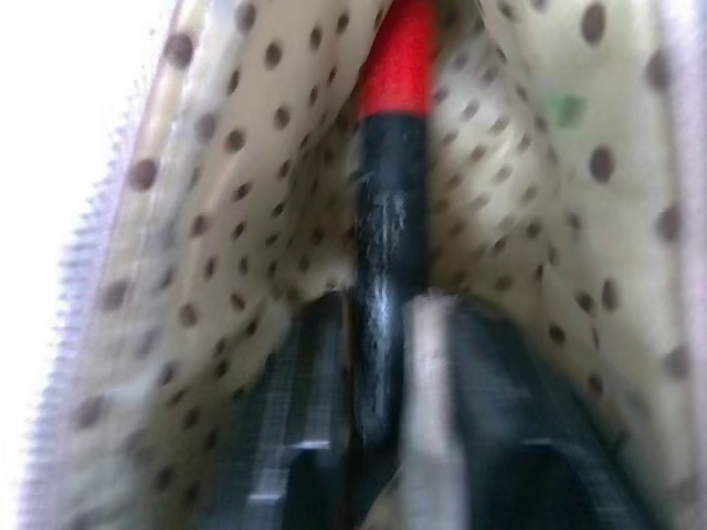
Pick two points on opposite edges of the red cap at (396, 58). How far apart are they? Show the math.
Real span ≈ 1.4 cm
Edge pixels: (369, 57), (430, 60)
Span in pixels = √((430 − 369)² + (60 − 57)²) = 61 px
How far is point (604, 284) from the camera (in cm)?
6.7
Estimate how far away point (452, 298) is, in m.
0.086
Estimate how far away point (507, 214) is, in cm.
10.7
